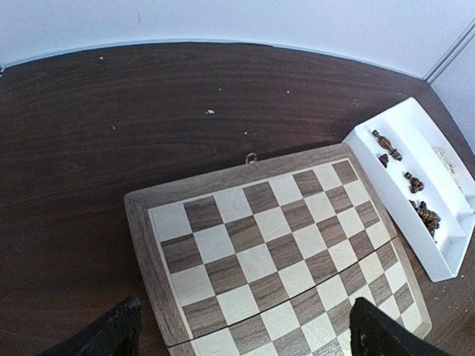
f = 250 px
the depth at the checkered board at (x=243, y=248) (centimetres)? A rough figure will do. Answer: I'd estimate 22 cm.
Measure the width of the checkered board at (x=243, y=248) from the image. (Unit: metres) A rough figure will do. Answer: Around 0.12 m, I'd say.
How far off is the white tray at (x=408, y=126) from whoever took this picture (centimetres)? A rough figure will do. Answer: Estimated at 41 cm.
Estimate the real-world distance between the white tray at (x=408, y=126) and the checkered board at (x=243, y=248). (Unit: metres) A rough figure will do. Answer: Roughly 0.41 m.
